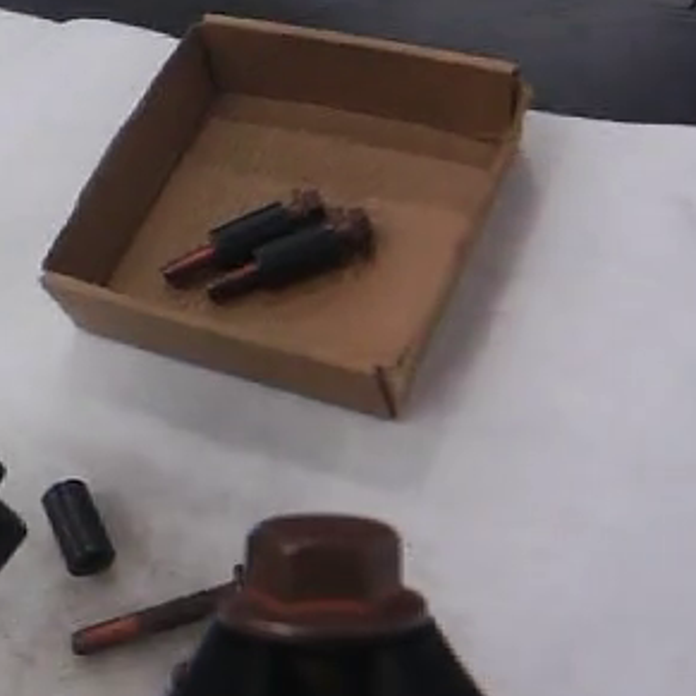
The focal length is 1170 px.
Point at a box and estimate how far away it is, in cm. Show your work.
Pixel: (446, 92)
Endpoints: (111, 144), (472, 248)
Apparent size = √((472 - 111)² + (248 - 144)²) = 376 px
True size ≈ 16.3 cm
Distance = focal length · true size / apparent size = 1170 · 16.3 / 376 = 50.7 cm
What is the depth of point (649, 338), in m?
0.456
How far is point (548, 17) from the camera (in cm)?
55.6
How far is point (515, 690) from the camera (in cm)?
39.7
